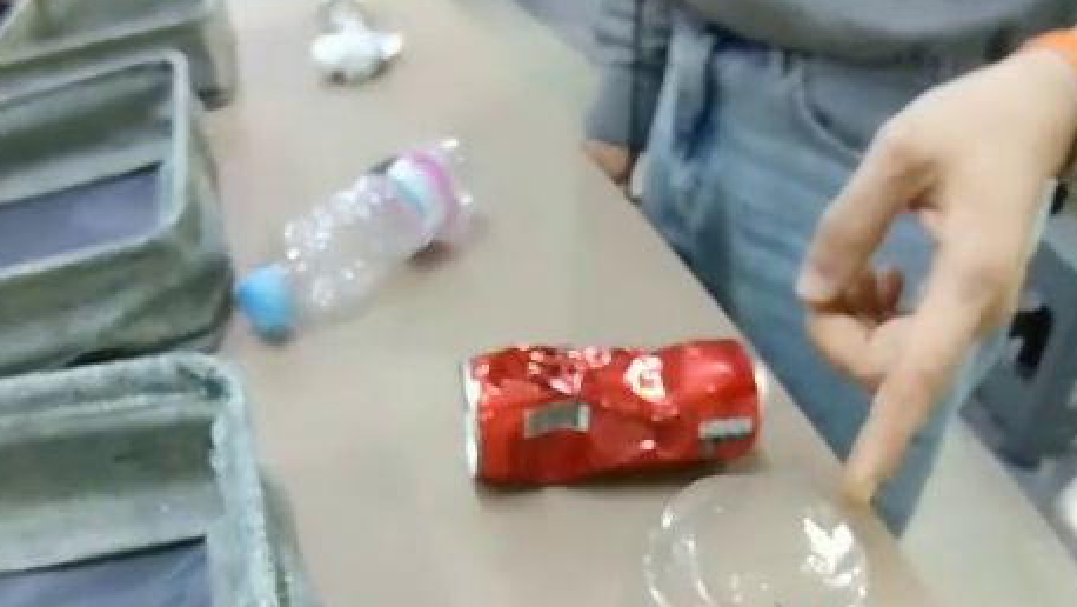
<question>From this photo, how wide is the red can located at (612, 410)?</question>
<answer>~55 mm</answer>
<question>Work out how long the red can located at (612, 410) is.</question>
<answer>~121 mm</answer>
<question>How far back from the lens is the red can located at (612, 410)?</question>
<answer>~343 mm</answer>
